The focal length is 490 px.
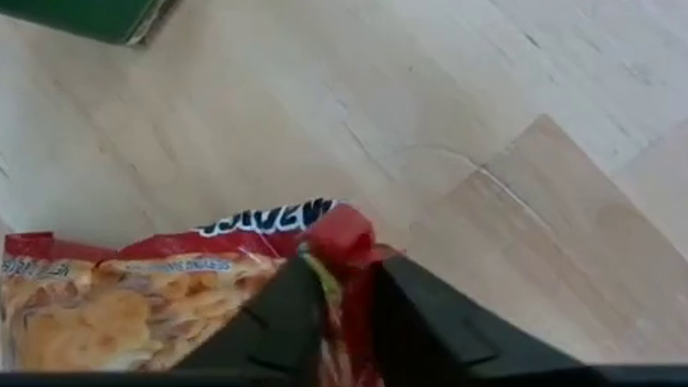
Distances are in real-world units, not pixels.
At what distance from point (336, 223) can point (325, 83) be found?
0.036m

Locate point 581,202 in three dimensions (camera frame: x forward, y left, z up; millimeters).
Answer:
(117, -54, -2)

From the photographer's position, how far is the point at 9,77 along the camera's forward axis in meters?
0.140

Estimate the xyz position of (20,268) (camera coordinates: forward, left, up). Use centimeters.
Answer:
(12.7, 8.8, -2.1)

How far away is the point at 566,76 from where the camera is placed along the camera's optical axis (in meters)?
0.115

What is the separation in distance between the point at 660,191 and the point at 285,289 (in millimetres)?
87

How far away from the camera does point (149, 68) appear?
13.2 cm

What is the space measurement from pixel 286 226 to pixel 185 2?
0.216 feet

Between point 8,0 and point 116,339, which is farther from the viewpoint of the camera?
point 116,339

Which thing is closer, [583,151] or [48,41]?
[583,151]

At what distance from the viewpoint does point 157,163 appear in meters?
0.135

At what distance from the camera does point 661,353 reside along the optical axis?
0.386ft

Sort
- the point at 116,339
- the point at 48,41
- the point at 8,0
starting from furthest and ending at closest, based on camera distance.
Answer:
1. the point at 48,41
2. the point at 116,339
3. the point at 8,0

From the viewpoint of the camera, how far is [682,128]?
0.112 meters

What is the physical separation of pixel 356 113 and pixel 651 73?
0.066m

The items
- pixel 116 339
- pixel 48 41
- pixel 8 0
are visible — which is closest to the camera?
pixel 8 0

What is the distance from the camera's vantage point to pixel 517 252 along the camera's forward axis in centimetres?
12.1

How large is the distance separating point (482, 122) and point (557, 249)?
0.035m

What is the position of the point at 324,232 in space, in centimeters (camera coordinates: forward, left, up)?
(11.1, 0.5, -0.9)

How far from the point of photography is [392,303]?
0.093 meters

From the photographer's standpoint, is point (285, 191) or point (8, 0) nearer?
point (8, 0)

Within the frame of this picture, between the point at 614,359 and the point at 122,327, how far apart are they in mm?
117

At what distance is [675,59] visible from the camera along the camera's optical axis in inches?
4.35
